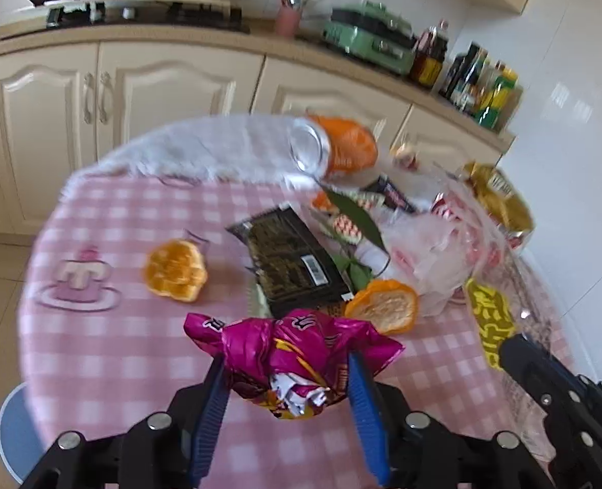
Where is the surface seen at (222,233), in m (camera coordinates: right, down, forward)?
(-0.056, -0.008, 0.219)

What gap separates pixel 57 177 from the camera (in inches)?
28.37

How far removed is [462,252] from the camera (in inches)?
9.27

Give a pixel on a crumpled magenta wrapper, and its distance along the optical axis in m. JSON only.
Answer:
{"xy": [292, 349], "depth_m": 0.106}

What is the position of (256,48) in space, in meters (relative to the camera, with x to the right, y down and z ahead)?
(-0.094, -0.453, 0.614)

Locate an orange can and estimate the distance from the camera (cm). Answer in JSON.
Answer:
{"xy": [338, 145], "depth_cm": 29.7}

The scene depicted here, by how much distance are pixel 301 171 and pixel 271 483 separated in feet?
0.907

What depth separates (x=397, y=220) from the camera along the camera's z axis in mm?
240

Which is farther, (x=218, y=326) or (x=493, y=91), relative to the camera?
(x=493, y=91)

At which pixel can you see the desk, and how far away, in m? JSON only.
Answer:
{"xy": [121, 364], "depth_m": 0.128}

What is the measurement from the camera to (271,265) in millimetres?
191

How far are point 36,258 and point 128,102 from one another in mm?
662

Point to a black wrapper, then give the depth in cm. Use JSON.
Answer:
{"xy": [294, 257], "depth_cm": 20.0}

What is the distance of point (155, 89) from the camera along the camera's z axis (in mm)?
637

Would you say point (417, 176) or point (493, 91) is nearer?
point (417, 176)

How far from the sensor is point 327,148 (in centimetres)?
28.4

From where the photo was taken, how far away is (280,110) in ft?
2.426

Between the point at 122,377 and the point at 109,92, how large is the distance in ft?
2.503

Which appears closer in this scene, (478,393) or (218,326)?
(218,326)

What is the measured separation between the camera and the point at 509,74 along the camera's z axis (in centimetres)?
73.7

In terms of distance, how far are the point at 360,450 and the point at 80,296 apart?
0.577 feet
